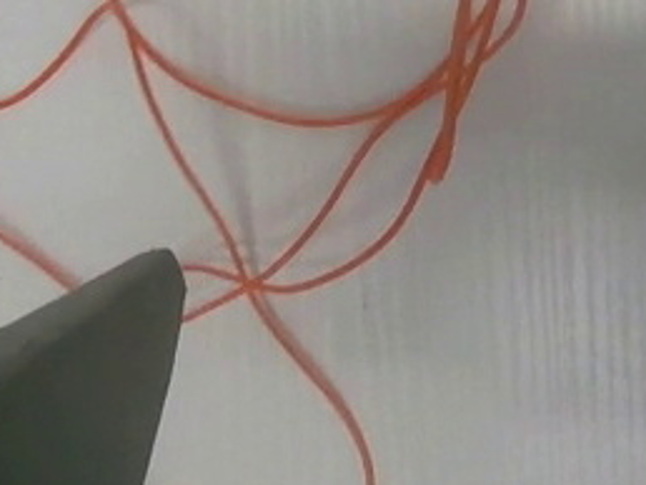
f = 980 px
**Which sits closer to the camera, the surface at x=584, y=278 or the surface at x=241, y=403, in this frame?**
The surface at x=584, y=278 is nearer.

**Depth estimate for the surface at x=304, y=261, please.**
Its depth is about 10.0 inches.

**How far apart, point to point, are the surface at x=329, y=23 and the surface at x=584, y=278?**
approx 3.4 inches

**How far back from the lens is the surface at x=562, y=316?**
That's 9.3 inches.

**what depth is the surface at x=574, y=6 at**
It's 8.5 inches away.

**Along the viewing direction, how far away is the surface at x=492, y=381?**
Around 9.7 inches.

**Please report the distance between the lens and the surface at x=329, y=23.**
It's roughly 9.3 inches from the lens.

